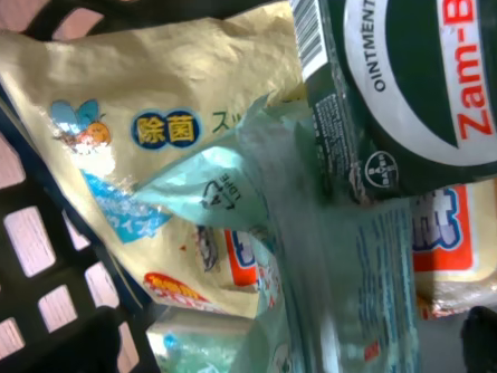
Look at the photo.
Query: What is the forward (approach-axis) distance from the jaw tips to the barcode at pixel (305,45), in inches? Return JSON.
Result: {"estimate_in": 1.1}
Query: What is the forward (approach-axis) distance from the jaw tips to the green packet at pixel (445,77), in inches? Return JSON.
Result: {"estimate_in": 0.6}
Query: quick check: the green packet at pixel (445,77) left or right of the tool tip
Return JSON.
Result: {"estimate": "right"}
